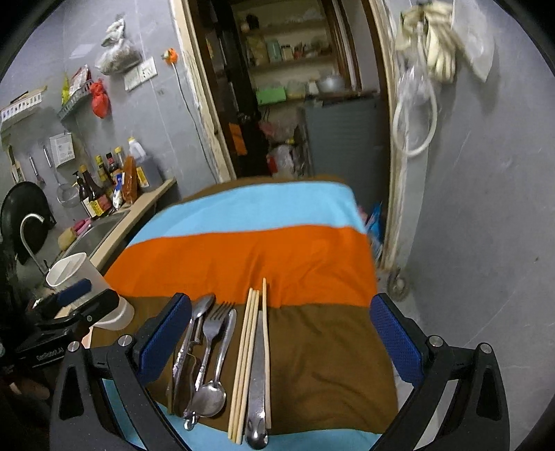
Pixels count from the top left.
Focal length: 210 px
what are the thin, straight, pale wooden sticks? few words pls Chopsticks
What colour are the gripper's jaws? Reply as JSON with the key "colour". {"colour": "black"}
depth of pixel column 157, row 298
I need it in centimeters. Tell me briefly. Its depth is about 29.9 centimetres.
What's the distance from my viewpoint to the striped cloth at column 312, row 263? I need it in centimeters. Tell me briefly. 30.3 centimetres from the camera.
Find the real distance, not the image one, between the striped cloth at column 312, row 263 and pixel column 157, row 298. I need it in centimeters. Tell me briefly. Straight line: 25.8 centimetres.
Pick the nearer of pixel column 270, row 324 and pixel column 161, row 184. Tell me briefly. That's pixel column 270, row 324.
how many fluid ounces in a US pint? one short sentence A US pint is 16 US fluid ounces.
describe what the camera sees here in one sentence A gripper with two dark jaws is over a table with a striped cover holding spoons, forks and chopsticks, in a kitchen with a sink on the left and cluttered shelves at the back.
